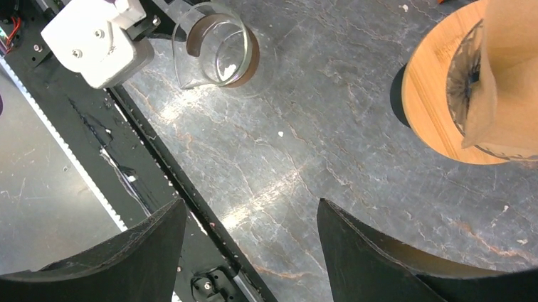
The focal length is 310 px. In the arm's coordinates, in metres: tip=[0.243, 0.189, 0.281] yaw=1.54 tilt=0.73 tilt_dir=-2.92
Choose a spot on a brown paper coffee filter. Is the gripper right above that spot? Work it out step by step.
Brown paper coffee filter: at (514, 102)
Where the gripper would land: (297, 148)
Offset right in the picture ~ 0.166 m
Offset up in the picture ~ 0.051 m
Picture right, in the arm's axes = (cos(yaw), sin(yaw)) = (cos(1.54), sin(1.54)) = (0.031, 1.000)
Picture up, in the arm's axes = (-sin(yaw), cos(yaw)) = (-1.000, 0.031)
Move = offset right * picture right + offset up * picture up = 0.166 * (0.031, 1.000) + 0.051 * (-1.000, 0.031) = (-0.046, 0.168) m
Target = tip + move = (0.243, 0.189) + (-0.046, 0.168) = (0.197, 0.357) m
Distance to move = sqrt((-0.046)**2 + 0.168**2) = 0.174 m
Lined up (within 0.02 m)? 0.174 >= 0.02, so no
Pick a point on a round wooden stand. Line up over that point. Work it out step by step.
Round wooden stand: at (425, 78)
Where the gripper would land: (297, 148)
Offset right in the picture ~ 0.109 m
Offset up in the picture ~ 0.071 m
Picture right, in the arm's axes = (cos(yaw), sin(yaw)) = (cos(1.54), sin(1.54)) = (0.031, 1.000)
Picture up, in the arm's axes = (-sin(yaw), cos(yaw)) = (-1.000, 0.031)
Move = offset right * picture right + offset up * picture up = 0.109 * (0.031, 1.000) + 0.071 * (-1.000, 0.031) = (-0.068, 0.111) m
Target = tip + move = (0.243, 0.189) + (-0.068, 0.111) = (0.175, 0.300) m
Distance to move = sqrt((-0.068)**2 + 0.111**2) = 0.130 m
Lined up already (within 0.02 m)? 0.130 >= 0.02, so no
